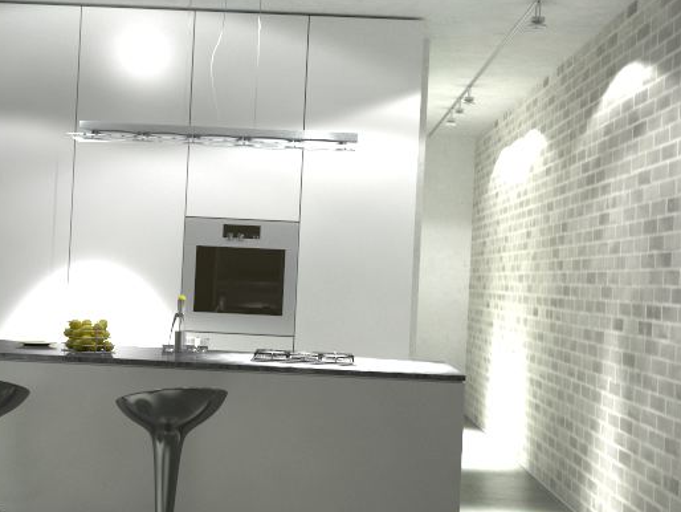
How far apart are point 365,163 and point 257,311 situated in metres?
1.11

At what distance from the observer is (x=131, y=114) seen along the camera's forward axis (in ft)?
23.5

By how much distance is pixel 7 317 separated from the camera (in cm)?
711

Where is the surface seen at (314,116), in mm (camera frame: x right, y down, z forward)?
(-160, -853, 7182)

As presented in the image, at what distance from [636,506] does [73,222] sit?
11.9 ft

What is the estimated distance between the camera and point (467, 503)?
7.50 m

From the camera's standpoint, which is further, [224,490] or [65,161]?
[65,161]

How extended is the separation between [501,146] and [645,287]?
515cm

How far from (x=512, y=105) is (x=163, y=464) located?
21.7 feet

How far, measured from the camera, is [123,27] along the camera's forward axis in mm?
7166

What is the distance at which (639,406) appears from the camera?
6.10m

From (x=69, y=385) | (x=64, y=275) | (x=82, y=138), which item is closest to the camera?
(x=69, y=385)

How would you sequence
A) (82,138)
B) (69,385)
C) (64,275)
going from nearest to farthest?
(69,385), (82,138), (64,275)

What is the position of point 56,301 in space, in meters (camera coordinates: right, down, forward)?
(-1.74, 0.28, 7.12)

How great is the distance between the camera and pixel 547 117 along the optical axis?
8924mm

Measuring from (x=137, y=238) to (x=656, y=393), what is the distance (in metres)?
3.18

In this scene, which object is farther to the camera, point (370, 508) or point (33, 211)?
point (33, 211)

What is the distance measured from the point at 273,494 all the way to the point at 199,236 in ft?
7.59

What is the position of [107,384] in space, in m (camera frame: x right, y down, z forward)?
(-1.05, 0.58, 5.23)

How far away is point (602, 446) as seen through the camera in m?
6.81

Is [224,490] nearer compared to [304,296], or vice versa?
[224,490]

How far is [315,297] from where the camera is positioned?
23.5 feet

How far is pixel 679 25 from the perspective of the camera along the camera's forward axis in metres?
5.76
